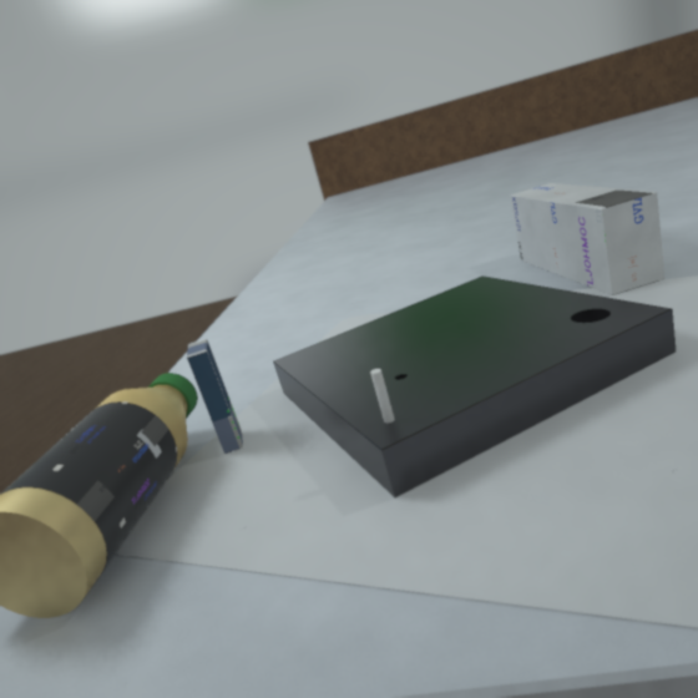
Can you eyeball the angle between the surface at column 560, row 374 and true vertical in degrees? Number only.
0
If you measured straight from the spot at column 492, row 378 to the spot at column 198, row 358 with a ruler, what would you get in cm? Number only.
15.2
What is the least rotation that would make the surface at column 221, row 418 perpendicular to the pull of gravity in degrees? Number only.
90
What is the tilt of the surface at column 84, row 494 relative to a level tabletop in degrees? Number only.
55
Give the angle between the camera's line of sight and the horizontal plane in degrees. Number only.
20
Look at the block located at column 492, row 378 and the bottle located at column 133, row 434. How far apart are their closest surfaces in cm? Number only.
5.1
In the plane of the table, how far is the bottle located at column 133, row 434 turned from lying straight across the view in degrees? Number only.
83
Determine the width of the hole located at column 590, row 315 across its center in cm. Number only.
2.0
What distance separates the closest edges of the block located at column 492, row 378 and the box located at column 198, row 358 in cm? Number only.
3.7
